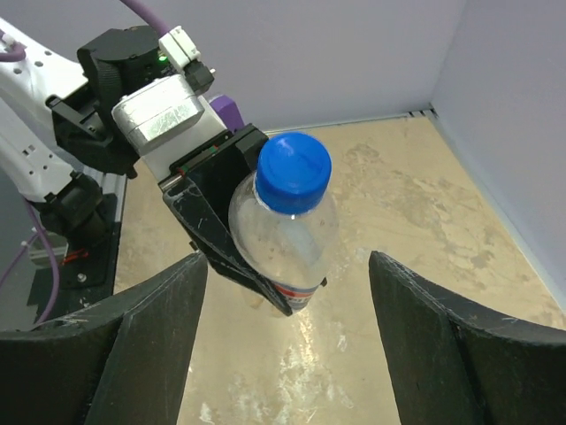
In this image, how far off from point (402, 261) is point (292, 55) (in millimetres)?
480

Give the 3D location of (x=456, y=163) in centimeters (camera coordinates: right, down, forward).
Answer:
(36.1, -11.8, 74.9)

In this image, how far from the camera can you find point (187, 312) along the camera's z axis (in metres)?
0.125

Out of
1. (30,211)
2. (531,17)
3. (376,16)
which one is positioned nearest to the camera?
(30,211)

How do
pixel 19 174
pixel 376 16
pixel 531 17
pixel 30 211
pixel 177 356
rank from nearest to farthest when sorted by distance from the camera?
pixel 177 356, pixel 19 174, pixel 30 211, pixel 531 17, pixel 376 16

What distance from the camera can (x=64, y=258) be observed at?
584 mm

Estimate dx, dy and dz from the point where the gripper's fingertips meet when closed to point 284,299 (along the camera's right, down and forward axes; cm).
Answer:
(-0.3, 4.2, 10.5)

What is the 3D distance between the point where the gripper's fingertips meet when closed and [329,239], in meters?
0.043

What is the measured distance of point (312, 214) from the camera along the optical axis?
0.162 meters

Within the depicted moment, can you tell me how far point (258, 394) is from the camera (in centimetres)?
47.1

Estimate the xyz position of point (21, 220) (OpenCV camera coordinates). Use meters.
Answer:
(-0.504, 0.006, 0.645)

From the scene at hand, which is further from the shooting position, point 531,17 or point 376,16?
point 376,16

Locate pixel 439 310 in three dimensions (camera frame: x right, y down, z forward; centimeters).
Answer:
(3.7, 2.3, 8.5)

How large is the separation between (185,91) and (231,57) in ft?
1.937

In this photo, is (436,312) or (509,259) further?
(509,259)

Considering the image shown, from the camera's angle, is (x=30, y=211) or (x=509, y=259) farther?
(x=509, y=259)

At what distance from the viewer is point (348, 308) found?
0.547 meters

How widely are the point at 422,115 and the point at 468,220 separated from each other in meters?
0.339

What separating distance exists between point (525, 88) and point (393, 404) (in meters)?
0.566

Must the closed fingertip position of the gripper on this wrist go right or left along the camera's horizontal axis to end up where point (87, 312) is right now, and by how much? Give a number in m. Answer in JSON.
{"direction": "left", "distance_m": 0.048}

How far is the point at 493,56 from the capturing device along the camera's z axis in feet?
2.178

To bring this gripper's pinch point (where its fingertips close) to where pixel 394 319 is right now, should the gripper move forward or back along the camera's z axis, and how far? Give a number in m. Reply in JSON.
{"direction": "back", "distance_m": 0.036}

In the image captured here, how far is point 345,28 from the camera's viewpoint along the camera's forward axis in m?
0.711

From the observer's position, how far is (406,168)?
73.7 centimetres

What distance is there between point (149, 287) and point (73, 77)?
29.9 centimetres

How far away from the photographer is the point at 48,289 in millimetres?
559

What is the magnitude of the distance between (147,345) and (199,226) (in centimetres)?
14.5
